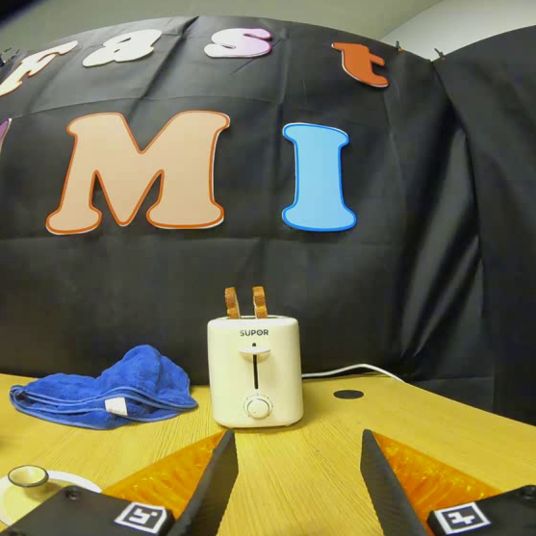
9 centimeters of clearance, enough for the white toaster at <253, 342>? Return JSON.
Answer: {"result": false}
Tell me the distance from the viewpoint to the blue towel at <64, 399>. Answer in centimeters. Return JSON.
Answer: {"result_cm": 37.3}
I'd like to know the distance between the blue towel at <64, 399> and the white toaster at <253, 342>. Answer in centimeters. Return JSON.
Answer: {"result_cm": 35.7}
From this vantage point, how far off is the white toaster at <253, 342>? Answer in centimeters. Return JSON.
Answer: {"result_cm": 39.0}
